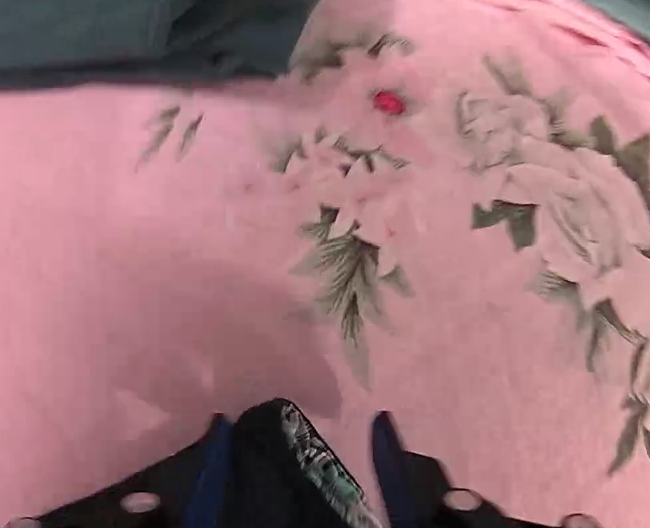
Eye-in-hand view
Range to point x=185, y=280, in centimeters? 14.2
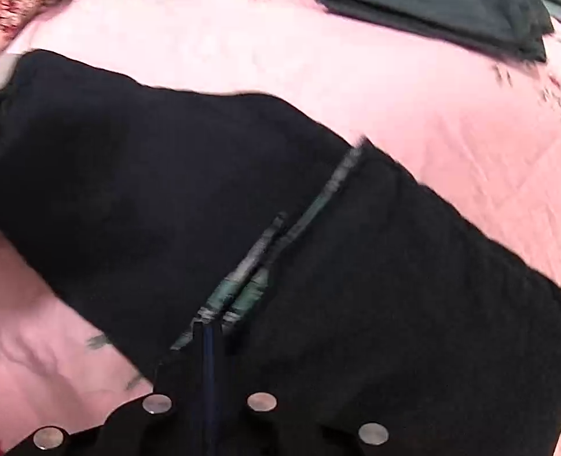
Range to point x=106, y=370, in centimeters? 15.2
